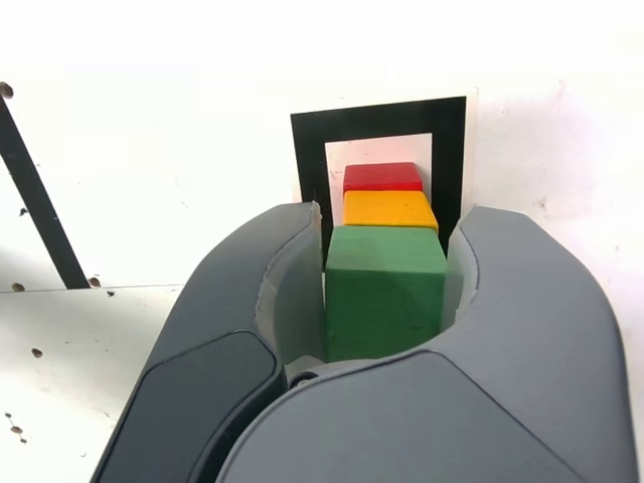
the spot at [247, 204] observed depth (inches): 10
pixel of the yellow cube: [389, 208]
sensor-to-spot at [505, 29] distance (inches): 8
